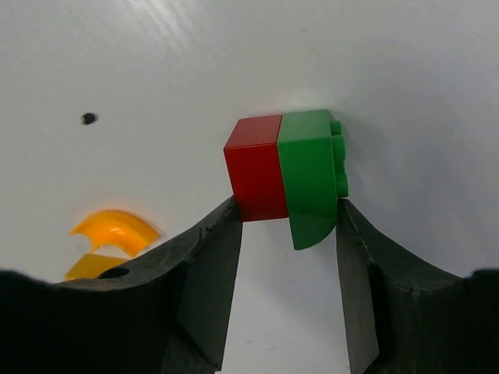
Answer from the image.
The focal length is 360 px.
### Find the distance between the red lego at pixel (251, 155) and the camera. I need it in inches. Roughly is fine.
5 inches.

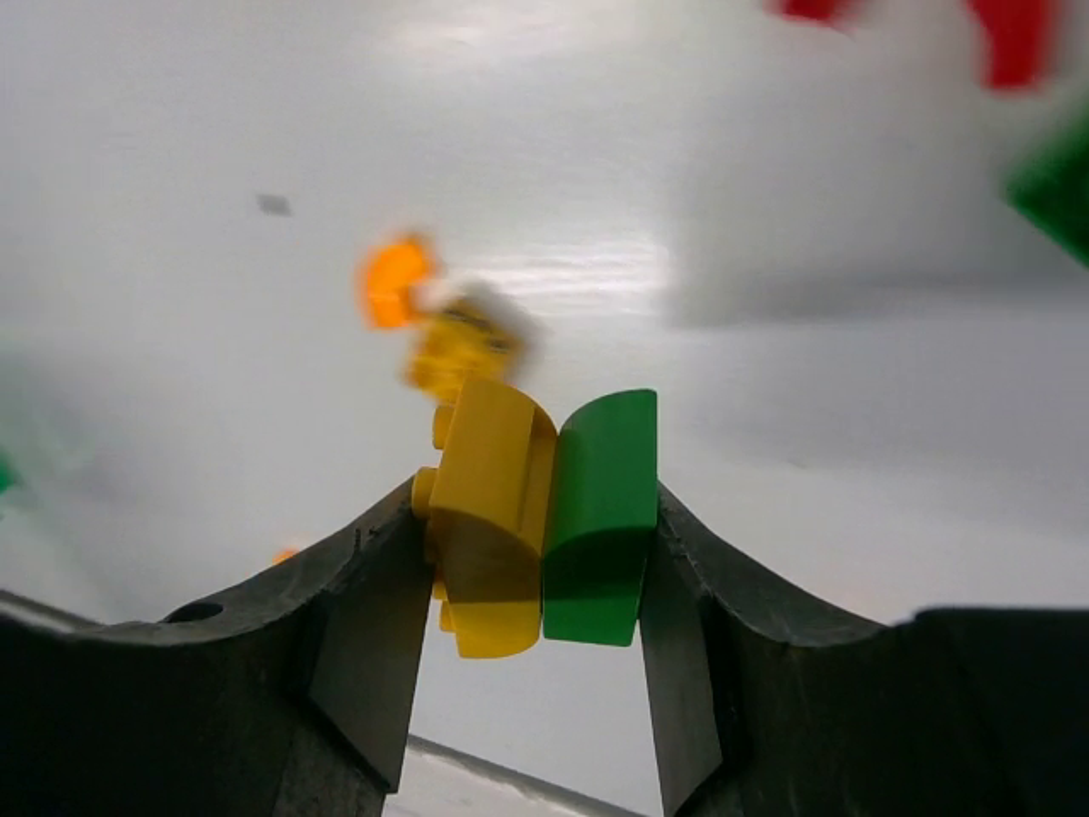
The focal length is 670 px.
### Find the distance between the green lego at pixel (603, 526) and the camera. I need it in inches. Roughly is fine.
4 inches.

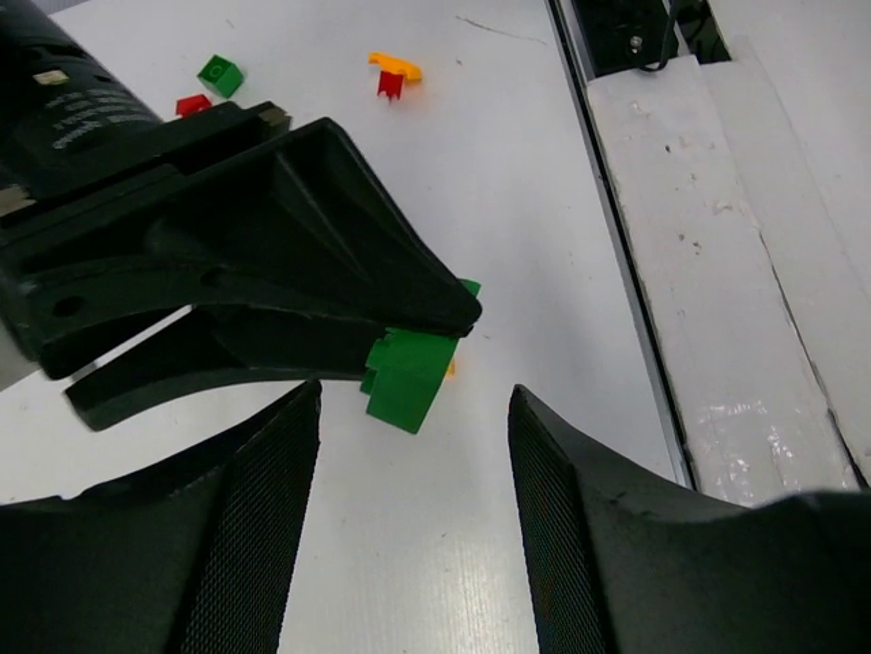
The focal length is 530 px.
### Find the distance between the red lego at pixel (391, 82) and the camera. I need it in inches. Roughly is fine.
19 inches.

